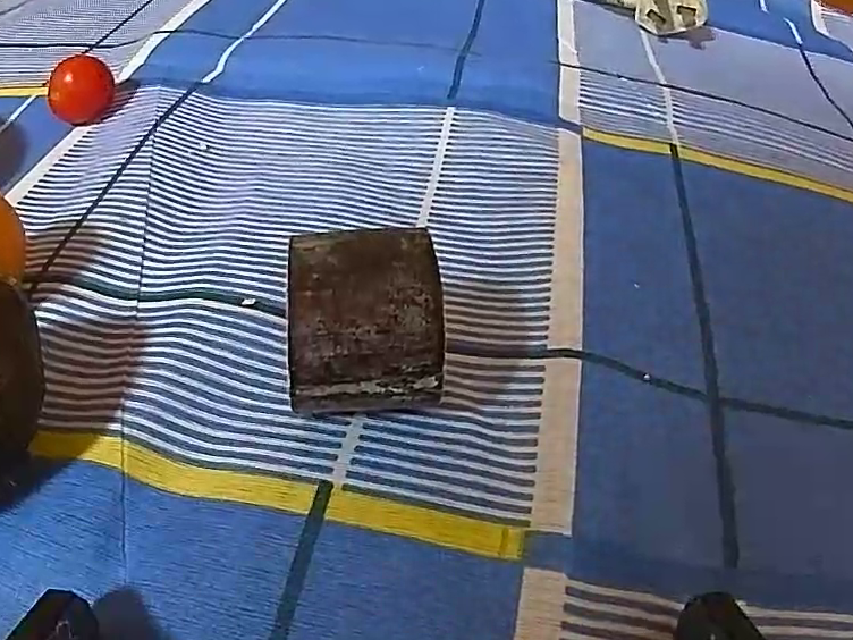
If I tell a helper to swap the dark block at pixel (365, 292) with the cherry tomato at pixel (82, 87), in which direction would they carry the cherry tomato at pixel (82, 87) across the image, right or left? right
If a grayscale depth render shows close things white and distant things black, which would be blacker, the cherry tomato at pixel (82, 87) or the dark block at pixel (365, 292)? the cherry tomato
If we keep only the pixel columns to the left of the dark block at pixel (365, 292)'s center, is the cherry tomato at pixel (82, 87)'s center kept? yes
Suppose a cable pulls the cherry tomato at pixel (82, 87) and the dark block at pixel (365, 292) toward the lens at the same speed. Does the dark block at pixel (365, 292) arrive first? yes
